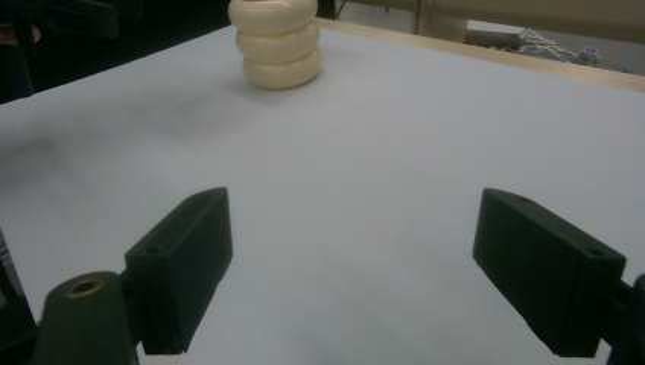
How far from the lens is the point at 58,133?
0.37 m

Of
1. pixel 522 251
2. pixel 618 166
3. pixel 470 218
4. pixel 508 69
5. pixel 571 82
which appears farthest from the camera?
pixel 508 69

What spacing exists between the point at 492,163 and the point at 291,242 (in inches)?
7.03

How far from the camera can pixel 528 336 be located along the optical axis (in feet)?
0.56

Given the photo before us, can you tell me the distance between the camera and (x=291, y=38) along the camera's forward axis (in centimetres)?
36.9

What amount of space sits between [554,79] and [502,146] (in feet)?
0.53

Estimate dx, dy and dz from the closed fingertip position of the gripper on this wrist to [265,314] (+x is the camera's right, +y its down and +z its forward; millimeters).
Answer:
(-42, 70, 79)

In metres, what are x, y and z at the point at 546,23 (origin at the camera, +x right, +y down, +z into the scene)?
(0.919, -0.649, 1.340)

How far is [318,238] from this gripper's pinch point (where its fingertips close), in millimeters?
123

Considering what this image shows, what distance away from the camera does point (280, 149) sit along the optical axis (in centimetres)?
31.4

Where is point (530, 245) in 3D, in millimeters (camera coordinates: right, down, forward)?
(52, 16, 82)

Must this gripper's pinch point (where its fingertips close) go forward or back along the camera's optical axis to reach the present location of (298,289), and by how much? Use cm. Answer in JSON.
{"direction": "forward", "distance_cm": 9.0}

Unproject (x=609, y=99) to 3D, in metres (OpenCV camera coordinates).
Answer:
(0.291, -0.084, 0.332)

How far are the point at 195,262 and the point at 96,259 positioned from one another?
0.20 m

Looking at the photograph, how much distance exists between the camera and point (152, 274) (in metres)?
0.07

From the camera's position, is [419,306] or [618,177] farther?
[618,177]

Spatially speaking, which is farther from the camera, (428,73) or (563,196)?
(428,73)

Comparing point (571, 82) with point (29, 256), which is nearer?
point (29, 256)

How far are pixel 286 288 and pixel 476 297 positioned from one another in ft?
0.36

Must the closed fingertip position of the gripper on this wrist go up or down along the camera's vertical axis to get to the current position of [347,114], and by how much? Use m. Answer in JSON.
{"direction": "up", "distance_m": 0.078}

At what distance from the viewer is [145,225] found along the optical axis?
0.25 metres

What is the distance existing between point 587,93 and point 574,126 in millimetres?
76

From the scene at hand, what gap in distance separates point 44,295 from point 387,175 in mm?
254

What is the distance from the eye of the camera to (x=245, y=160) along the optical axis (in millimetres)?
305

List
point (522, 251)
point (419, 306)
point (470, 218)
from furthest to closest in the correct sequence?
1. point (470, 218)
2. point (419, 306)
3. point (522, 251)

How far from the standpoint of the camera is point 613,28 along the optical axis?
1.21m

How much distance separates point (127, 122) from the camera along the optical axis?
14.83 inches
